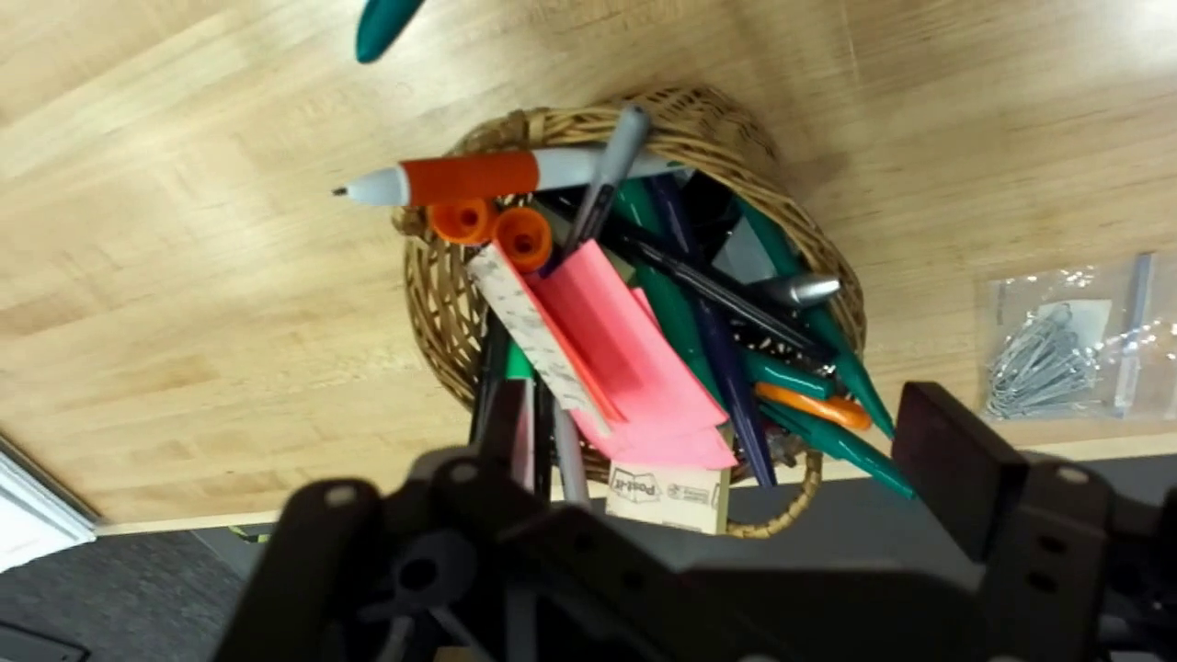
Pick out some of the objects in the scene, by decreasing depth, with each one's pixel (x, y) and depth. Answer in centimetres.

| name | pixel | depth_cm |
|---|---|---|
| plastic bag of paperclips | [1086, 340] | 33.8 |
| gray marker | [570, 462] | 29.6 |
| green pen | [671, 310] | 25.0 |
| pink sticky note pad | [669, 417] | 24.8 |
| green pen | [759, 367] | 24.7 |
| wicker basket | [701, 128] | 24.4 |
| green pen | [828, 438] | 24.3 |
| dark blue pen | [721, 350] | 24.3 |
| black pen | [630, 242] | 24.0 |
| orange cap | [470, 222] | 23.8 |
| orange cap | [525, 236] | 23.7 |
| orange pen | [845, 413] | 23.4 |
| green pen | [850, 369] | 21.5 |
| gray marker | [806, 290] | 21.3 |
| orange and white pen | [482, 176] | 19.7 |
| gray marker | [624, 144] | 19.5 |

